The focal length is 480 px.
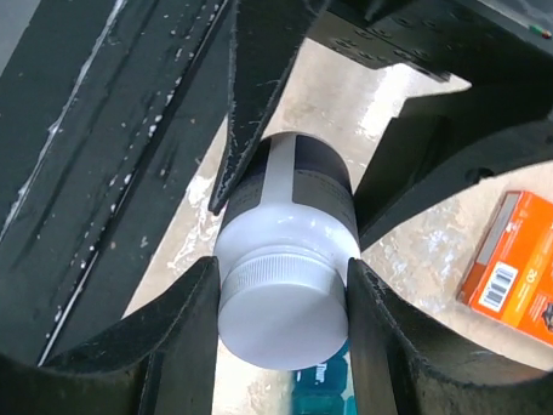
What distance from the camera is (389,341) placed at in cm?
8.2

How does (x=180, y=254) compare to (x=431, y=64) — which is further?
(x=180, y=254)

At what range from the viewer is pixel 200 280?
12.2 centimetres

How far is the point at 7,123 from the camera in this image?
0.341m

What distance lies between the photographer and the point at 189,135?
359mm

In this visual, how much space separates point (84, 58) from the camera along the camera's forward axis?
0.343 m

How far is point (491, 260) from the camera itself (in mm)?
354

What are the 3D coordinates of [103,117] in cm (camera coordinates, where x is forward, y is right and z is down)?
(34.8, -12.5, -6.5)

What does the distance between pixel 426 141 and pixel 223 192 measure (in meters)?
0.075

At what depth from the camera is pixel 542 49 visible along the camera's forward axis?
104 mm

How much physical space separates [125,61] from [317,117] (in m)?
0.146

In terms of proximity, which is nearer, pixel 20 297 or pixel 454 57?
pixel 454 57

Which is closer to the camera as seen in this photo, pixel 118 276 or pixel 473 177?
pixel 473 177

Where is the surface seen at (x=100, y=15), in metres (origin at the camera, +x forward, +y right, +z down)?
(0.342, -0.126, -0.137)

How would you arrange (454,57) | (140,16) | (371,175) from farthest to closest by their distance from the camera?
(140,16) → (371,175) → (454,57)

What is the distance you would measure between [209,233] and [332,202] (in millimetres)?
214

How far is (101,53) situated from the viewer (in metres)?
0.345

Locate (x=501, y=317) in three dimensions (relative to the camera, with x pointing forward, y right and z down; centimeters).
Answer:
(35.6, 17.1, 8.3)

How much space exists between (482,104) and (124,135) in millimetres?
273

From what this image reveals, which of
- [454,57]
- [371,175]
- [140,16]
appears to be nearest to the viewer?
[454,57]

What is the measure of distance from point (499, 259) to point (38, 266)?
1.121ft

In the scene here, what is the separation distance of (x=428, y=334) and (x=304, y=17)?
7.4 centimetres

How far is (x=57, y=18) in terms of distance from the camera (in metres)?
0.340
